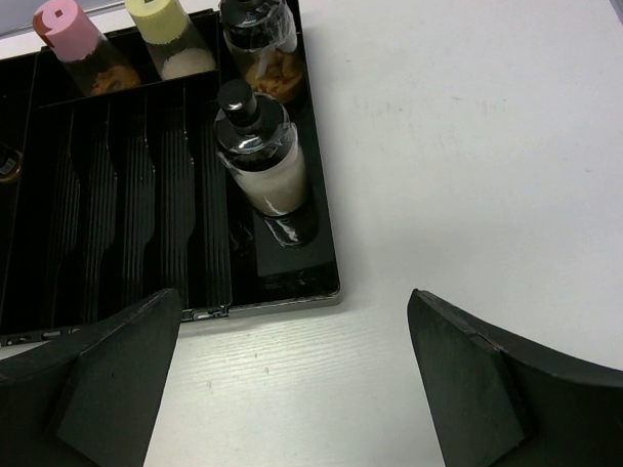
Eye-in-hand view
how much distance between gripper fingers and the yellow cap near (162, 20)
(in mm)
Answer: roughly 329 mm
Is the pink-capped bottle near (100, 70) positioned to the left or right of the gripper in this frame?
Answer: left
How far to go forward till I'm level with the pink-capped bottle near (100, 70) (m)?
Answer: roughly 0.325 m
